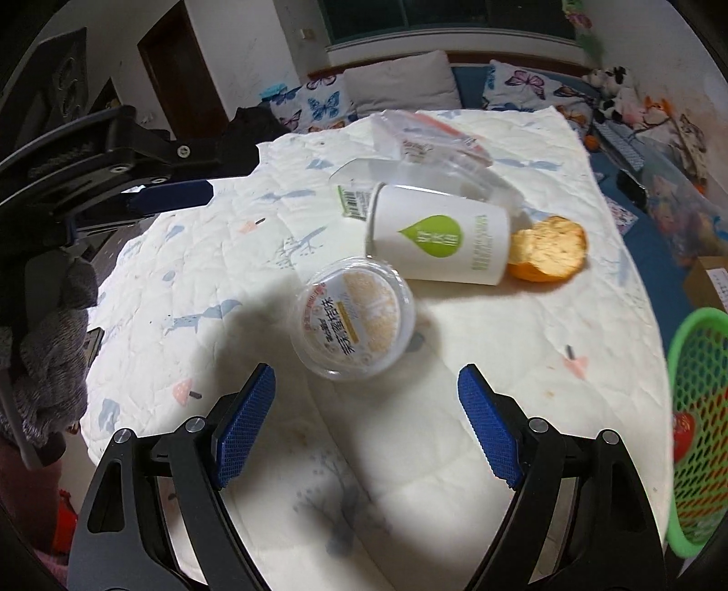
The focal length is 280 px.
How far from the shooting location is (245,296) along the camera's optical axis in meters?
0.230

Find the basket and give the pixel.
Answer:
(696, 428)

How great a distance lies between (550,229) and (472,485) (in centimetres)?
18.1

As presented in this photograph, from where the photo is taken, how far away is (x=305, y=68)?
1.498 m

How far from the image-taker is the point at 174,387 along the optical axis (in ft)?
0.590

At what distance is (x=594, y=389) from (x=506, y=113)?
1.589 ft

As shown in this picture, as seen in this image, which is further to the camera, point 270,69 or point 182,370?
point 270,69

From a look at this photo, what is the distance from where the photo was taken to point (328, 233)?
260 millimetres

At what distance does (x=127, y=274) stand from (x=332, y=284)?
0.441 m

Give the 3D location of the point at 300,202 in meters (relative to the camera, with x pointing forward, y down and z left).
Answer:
(0.321, -0.110, 0.080)

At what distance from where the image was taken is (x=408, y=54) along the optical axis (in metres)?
1.510

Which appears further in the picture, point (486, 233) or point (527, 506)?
point (486, 233)

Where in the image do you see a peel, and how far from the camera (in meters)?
(546,248), 0.174 meters

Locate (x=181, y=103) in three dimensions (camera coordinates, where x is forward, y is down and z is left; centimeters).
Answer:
(180.3, -183.8, 179.1)

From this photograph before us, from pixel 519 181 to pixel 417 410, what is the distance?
26.2 cm

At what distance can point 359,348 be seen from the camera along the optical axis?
15.0cm

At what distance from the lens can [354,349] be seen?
0.150 metres

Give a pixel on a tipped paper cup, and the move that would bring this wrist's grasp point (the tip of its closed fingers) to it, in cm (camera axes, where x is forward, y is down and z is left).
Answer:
[437,239], offset (2.0, -6.6, -3.8)

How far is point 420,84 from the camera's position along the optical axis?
1114mm

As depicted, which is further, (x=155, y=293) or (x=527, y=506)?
(x=155, y=293)

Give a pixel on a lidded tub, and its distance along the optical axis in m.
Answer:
(355, 318), 0.154 m
